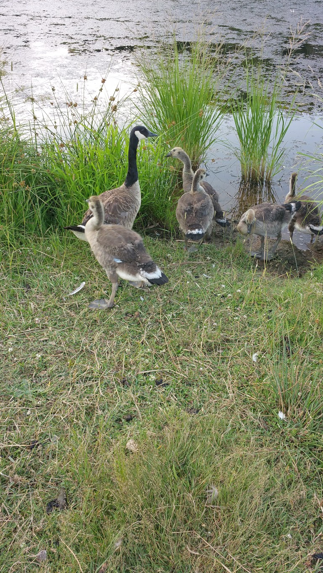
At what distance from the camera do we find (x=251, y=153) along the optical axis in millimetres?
7098

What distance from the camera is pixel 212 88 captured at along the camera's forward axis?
7.13 metres

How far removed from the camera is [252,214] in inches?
222

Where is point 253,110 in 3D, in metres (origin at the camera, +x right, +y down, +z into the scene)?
(1.26, -2.42, 6.71)

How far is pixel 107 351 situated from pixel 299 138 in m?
5.69

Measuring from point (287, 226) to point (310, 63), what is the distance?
533cm

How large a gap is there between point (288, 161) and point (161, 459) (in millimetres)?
5960

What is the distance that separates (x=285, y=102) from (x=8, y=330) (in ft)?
22.1

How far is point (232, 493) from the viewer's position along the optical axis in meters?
2.90

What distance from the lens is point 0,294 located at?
4723mm

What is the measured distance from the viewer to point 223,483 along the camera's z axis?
2927 millimetres

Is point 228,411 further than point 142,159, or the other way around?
point 142,159

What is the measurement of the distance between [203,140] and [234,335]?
4.01 metres

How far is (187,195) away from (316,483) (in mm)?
3669

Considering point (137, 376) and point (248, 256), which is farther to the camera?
point (248, 256)

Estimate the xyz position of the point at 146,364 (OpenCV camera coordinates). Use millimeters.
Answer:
(-119, 627, 4021)

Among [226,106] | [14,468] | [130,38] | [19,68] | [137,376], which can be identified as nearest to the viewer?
[14,468]

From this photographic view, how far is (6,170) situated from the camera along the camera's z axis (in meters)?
5.43

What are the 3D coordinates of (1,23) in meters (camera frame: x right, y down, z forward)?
(-4.35, -7.18, 13.34)

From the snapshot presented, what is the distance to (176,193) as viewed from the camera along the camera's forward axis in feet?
23.2

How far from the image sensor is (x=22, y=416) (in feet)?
11.8

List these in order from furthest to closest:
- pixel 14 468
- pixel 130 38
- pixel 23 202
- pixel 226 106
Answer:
pixel 130 38
pixel 226 106
pixel 23 202
pixel 14 468

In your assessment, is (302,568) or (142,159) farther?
(142,159)
